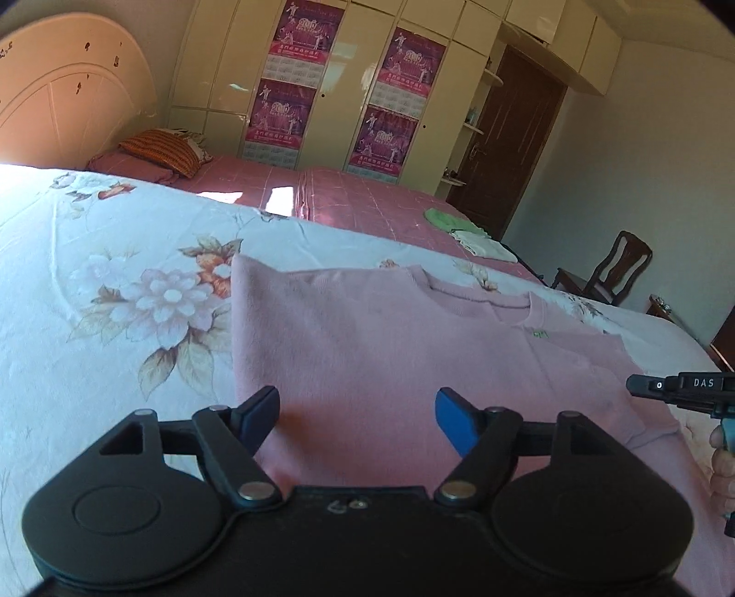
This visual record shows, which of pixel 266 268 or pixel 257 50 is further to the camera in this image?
pixel 257 50

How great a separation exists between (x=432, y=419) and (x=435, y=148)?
2485 mm

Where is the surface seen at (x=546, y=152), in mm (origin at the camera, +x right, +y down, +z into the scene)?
(1891, -1615, 2809)

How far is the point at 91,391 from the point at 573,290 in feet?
8.706

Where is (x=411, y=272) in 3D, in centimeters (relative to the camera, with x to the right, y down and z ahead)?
(5.4, -4.1, 34.3)

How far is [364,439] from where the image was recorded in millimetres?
174

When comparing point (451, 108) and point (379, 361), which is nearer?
point (379, 361)

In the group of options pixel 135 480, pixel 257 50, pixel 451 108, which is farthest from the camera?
pixel 451 108

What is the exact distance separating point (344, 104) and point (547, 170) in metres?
2.165

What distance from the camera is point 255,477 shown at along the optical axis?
0.209 ft

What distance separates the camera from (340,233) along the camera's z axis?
38.0 centimetres

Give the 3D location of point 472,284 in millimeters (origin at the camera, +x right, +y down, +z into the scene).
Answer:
(135, -34, 394)

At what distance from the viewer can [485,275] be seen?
423 millimetres

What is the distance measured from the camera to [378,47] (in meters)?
1.746

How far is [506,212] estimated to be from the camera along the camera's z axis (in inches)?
125.33

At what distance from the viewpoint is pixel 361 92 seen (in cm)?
193.7

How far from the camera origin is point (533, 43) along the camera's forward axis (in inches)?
71.87

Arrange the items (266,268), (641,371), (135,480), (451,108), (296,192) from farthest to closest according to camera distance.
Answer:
(451,108) → (296,192) → (641,371) → (266,268) → (135,480)

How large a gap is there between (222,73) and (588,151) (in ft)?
9.914

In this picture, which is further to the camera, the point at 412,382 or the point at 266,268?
the point at 266,268

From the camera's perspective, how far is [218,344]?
196 mm

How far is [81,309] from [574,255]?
3.203 metres

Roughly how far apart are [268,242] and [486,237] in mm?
1395
